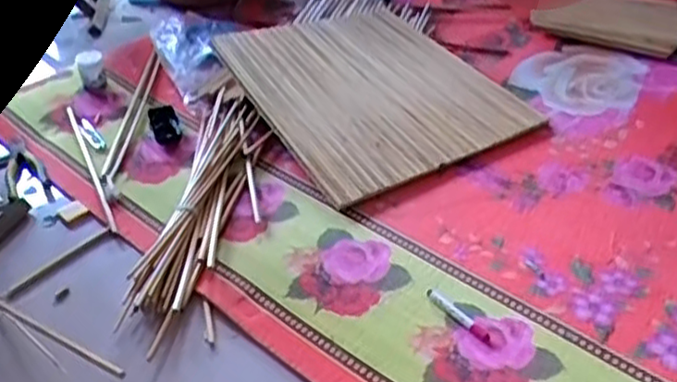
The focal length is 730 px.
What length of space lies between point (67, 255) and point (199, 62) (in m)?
0.513

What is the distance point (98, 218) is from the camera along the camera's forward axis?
113.2 centimetres

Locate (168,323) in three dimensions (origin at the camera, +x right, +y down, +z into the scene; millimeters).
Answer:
(-222, 173, 949)

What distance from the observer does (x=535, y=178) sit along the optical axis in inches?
44.19

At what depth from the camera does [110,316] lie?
37.89 inches

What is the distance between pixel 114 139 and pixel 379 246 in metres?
0.554

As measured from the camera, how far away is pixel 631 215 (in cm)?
103.9

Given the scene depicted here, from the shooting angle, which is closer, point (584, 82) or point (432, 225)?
point (432, 225)

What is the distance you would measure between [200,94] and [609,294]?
81.2cm

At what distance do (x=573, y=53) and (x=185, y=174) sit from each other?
29.78 inches

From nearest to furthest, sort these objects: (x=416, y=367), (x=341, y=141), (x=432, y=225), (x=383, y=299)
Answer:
(x=416, y=367), (x=383, y=299), (x=432, y=225), (x=341, y=141)

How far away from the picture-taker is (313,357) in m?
0.899

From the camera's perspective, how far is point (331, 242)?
104.3cm

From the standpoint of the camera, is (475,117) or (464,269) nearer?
(464,269)

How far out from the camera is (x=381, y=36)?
1.383 m

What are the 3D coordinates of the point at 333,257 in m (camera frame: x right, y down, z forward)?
(-0.007, 0.094, 1.026)

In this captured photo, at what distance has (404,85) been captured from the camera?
1.273 meters

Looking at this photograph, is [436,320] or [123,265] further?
[123,265]

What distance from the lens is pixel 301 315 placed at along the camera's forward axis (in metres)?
0.950

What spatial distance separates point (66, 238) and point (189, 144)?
272mm

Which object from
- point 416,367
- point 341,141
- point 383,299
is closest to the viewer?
point 416,367

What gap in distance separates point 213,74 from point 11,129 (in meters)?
0.376

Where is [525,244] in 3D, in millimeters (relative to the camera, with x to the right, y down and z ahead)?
(263, 75, 1019)
